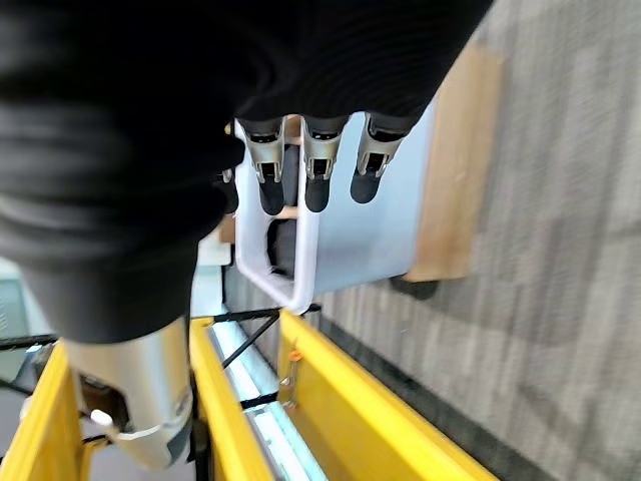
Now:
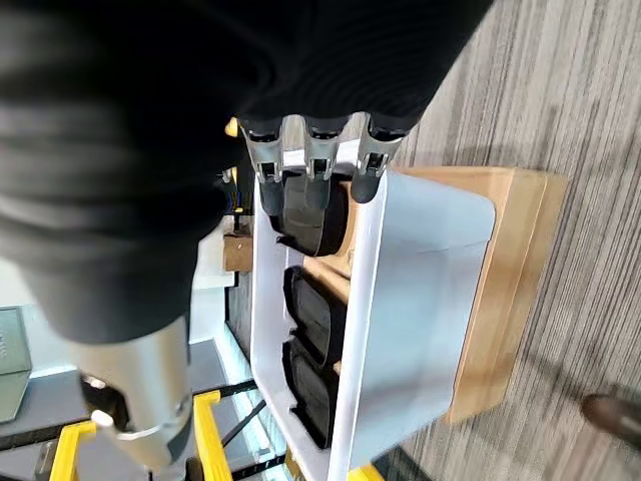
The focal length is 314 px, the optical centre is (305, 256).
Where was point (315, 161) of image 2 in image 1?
on the gripper
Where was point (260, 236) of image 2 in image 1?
hidden
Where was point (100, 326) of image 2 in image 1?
on the gripper
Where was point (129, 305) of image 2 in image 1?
on the gripper
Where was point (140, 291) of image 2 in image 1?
on the gripper
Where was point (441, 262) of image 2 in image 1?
hidden
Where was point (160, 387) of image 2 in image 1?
on the gripper
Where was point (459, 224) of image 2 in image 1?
hidden
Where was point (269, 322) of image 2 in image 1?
[245, 230]
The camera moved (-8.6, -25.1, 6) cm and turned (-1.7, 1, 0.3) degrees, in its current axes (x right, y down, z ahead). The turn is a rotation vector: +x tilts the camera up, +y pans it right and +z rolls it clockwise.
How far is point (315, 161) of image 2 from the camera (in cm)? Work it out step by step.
Match in image 1: it moves with the camera, so can't triangulate
Depth: about 14.3 cm
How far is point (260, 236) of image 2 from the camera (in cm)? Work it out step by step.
Match in image 1: hidden, so can't triangulate
Depth: about 68.7 cm
